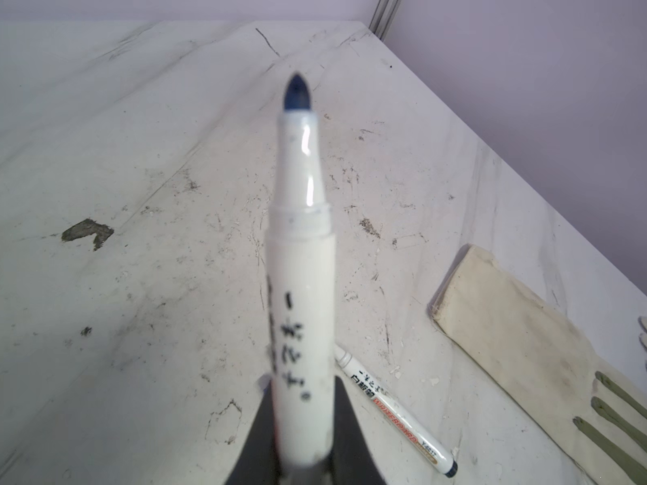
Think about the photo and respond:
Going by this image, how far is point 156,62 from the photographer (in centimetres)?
31.3

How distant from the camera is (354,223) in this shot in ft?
0.989

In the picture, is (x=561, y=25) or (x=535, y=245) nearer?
(x=535, y=245)

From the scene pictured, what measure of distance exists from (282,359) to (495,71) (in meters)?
0.627

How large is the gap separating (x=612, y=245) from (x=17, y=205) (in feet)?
2.526

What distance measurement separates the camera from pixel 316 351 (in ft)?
0.189

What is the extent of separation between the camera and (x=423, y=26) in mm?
557

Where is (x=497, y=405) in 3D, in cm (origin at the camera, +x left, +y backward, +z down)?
(-15.5, -25.6, 13.7)

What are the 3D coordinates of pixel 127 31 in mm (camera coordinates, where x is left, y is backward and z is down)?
(244, -321, -246)

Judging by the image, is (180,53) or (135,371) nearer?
(135,371)

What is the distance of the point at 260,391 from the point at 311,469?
148 mm

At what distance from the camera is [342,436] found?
0.236 feet

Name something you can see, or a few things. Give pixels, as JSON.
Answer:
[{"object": "white pen", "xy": [302, 273]}]

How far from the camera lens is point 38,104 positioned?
0.773 feet

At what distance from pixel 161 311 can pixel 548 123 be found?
0.621 meters

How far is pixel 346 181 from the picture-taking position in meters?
0.331

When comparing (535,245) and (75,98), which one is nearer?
(75,98)

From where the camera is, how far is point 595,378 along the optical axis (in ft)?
0.992
